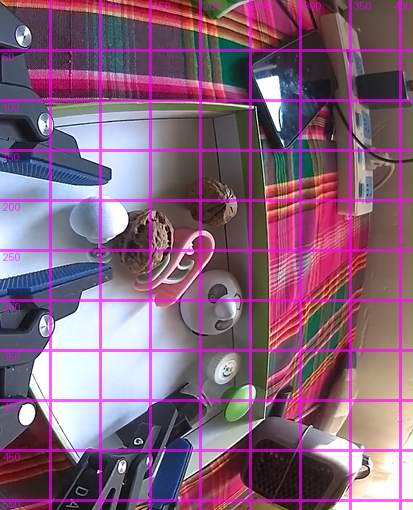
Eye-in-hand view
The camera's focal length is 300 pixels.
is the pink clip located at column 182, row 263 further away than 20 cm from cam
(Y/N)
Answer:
N
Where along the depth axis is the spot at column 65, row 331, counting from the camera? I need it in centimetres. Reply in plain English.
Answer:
13.6 cm or so.
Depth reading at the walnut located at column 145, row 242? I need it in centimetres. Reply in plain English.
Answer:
13.0 cm from the camera.
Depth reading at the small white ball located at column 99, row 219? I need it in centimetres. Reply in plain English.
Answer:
Approximately 11.5 cm.
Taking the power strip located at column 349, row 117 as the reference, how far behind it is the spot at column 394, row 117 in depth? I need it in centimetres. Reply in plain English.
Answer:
Roughly 8.4 cm farther from the camera.
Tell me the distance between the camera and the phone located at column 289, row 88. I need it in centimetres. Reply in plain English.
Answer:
21.3 cm from the camera.
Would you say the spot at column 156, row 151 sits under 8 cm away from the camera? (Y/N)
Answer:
N
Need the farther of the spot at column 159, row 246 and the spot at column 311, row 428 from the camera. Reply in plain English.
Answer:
The spot at column 311, row 428, it's more distant.
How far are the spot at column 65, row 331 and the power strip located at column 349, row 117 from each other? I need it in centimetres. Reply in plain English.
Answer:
Approximately 33.5 cm.
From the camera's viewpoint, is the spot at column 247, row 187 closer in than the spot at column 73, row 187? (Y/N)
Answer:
N
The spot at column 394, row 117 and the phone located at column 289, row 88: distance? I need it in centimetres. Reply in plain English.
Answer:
My estimate is 28.8 cm.
